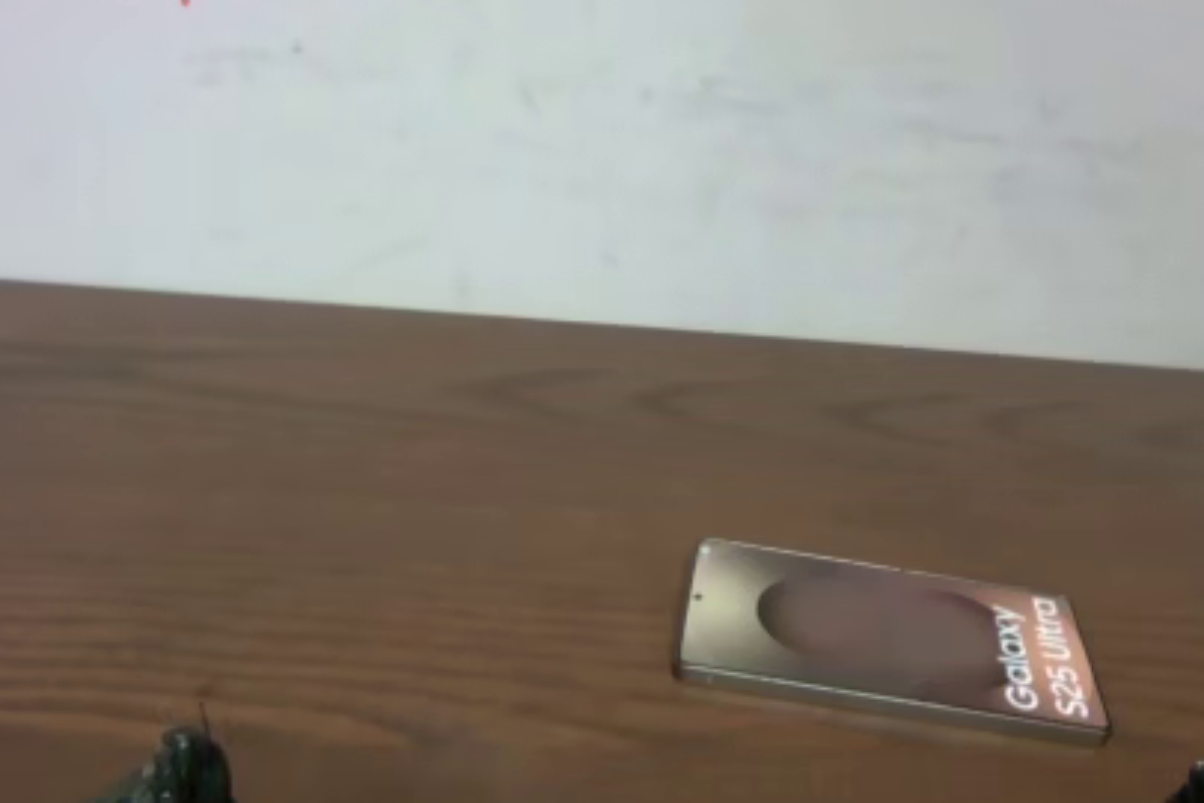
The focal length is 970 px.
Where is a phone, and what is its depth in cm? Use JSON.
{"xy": [821, 629], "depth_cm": 37.1}
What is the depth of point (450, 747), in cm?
30.8
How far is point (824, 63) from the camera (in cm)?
54.0
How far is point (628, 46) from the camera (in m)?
0.523
